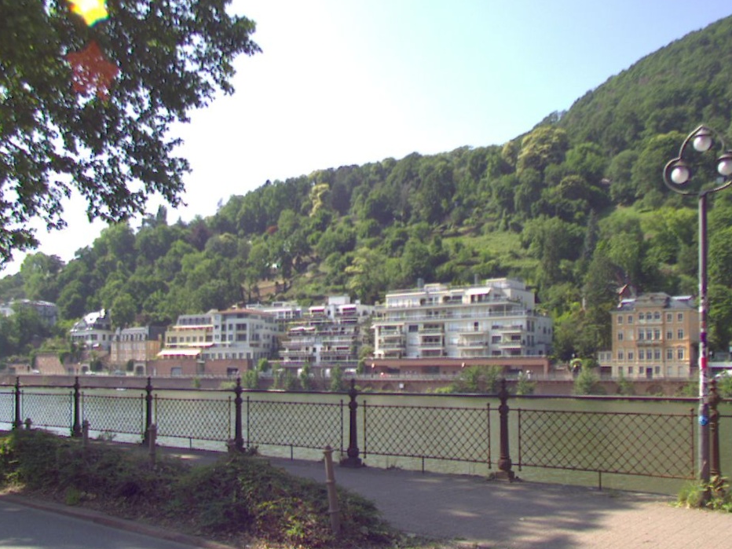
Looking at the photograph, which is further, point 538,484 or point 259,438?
point 259,438

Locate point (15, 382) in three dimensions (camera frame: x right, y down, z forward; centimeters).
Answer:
(-823, 242, 1761)

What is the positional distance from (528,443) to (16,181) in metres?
21.1

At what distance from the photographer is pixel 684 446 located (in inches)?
352

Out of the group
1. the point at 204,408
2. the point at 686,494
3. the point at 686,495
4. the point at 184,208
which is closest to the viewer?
the point at 686,494

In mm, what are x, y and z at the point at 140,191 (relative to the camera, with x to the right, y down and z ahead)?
(-6503, -2326, 22350)

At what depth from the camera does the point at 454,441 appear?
1067 centimetres

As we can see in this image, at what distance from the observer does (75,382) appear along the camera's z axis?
16160 mm

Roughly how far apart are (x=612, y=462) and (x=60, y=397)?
1189 centimetres

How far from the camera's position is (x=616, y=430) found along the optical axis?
9.40m

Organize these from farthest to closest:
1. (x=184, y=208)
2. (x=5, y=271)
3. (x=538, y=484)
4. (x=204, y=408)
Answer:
(x=5, y=271), (x=184, y=208), (x=204, y=408), (x=538, y=484)

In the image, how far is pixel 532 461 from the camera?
32.8 ft

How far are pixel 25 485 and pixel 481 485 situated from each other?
5719 mm

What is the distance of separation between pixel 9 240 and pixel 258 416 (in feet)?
70.0

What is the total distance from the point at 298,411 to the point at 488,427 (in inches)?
134

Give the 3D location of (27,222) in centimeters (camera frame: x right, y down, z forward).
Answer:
(-1115, -168, 2513)

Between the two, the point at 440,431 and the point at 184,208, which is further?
the point at 184,208

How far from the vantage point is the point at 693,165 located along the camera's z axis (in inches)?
353

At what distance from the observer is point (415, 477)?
1067cm

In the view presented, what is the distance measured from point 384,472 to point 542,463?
2.41m

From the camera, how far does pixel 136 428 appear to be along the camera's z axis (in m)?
14.8

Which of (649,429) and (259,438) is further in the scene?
(259,438)

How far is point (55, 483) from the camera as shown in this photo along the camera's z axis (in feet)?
30.2
